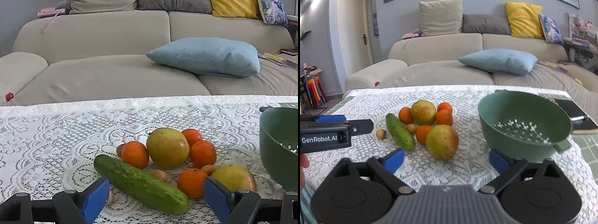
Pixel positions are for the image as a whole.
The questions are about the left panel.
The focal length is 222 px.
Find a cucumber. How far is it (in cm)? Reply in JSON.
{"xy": [140, 187], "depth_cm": 27.4}
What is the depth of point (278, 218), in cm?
8.5
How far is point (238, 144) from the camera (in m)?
0.416
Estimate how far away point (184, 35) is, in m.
1.276
